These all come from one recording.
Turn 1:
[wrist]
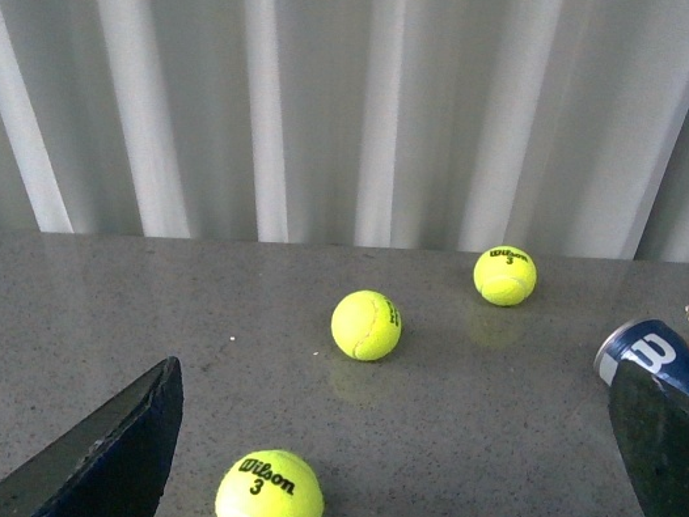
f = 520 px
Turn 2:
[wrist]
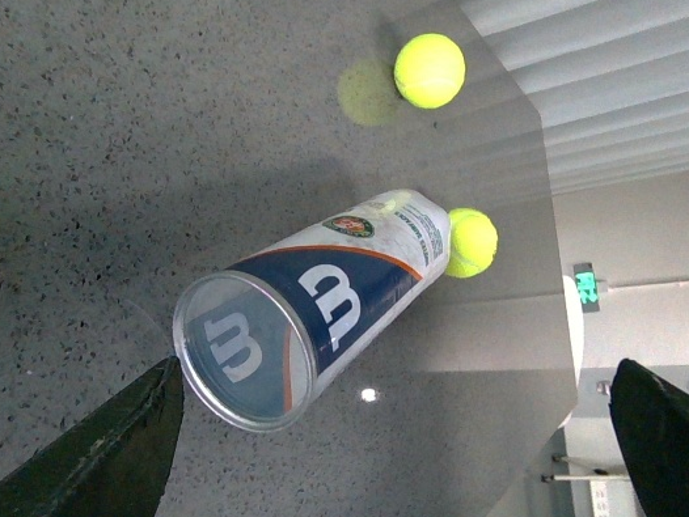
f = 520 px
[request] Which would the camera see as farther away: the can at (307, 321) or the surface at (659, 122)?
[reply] The surface at (659, 122).
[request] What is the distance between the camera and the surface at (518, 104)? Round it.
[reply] About 102 cm.
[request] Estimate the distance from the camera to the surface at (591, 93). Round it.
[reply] About 110 cm.
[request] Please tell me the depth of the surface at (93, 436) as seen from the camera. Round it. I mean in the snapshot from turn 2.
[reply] About 7 cm.
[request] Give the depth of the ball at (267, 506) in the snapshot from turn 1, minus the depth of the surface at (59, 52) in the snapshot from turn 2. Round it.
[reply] 9 cm.
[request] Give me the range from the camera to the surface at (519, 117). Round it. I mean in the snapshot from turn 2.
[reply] About 102 cm.
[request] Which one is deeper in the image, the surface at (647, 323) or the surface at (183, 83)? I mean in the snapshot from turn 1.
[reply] The surface at (183, 83).
